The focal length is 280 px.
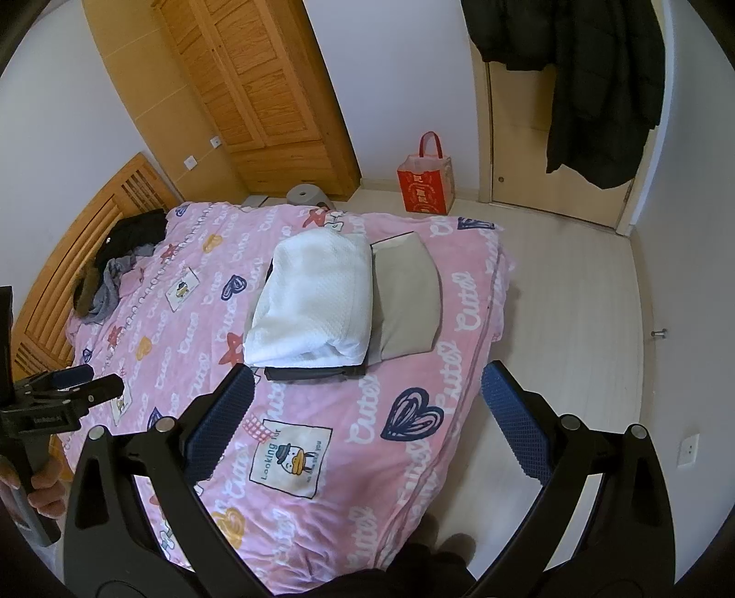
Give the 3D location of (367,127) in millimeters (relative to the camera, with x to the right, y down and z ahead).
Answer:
(-5, -805, 1276)

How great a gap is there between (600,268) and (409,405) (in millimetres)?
1194

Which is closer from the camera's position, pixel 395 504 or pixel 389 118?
pixel 395 504

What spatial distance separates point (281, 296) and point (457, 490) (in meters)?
0.82

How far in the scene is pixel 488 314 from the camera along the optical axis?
2.159 ft

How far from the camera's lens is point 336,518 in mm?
403

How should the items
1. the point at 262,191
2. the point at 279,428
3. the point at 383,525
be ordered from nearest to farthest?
the point at 383,525, the point at 279,428, the point at 262,191

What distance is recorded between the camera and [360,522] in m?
0.39

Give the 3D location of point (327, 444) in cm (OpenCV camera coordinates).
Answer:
(-8.5, 33.4, 52.3)

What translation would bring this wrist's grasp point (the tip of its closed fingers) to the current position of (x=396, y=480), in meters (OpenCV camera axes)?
(0.054, 0.337, 0.317)

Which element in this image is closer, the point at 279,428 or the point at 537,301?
the point at 279,428

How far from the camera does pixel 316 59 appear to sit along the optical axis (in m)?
1.18

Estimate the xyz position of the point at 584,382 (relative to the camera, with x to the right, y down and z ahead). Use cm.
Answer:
(81.8, 36.7, 78.6)

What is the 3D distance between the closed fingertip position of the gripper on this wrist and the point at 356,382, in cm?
52.0

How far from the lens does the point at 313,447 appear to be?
52.6cm

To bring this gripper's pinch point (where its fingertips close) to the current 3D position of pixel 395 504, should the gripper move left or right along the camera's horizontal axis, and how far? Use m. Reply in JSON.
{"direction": "right", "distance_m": 0.050}

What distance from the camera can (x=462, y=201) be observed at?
1529mm

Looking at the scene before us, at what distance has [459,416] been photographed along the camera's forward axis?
21.14 inches

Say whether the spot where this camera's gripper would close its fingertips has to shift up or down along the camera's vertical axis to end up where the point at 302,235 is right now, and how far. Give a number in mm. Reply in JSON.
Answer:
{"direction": "up", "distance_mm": 173}

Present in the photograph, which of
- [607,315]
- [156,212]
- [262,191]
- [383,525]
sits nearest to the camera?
[383,525]

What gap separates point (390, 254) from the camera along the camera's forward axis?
794mm

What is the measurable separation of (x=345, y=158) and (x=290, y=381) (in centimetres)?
144.7

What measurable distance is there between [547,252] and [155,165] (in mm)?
2618

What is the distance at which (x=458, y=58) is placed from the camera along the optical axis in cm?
79.6

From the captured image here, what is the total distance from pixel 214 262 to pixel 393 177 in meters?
1.04

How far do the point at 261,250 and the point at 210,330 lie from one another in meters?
0.36

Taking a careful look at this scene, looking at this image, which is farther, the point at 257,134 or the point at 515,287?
the point at 257,134
